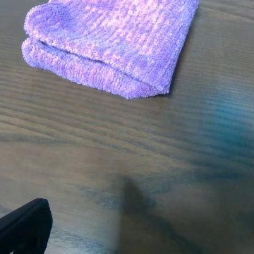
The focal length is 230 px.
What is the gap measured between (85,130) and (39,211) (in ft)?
0.39

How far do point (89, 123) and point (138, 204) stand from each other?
0.08 meters

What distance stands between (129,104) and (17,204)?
0.403ft

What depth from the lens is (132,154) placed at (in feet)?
0.63

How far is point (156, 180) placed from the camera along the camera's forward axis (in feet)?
0.58

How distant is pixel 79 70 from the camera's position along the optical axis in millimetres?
221

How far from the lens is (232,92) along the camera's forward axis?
0.673ft

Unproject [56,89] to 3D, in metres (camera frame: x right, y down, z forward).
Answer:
(-0.069, -0.037, 0.236)

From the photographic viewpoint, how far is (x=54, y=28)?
227 millimetres

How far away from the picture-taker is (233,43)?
0.23 m

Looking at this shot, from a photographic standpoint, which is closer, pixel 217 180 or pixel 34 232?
pixel 34 232

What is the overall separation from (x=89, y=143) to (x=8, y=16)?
0.710ft

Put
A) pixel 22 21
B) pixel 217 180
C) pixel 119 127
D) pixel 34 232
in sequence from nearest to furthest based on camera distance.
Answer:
1. pixel 34 232
2. pixel 217 180
3. pixel 119 127
4. pixel 22 21

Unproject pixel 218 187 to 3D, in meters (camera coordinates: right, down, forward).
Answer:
(0.070, 0.046, 0.169)

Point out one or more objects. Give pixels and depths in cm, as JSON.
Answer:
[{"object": "folded purple cloth", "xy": [111, 42], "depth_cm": 21.7}]

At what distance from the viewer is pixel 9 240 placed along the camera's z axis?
0.08 m

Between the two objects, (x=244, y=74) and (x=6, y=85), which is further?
(x=6, y=85)

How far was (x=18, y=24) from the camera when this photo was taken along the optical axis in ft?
0.96
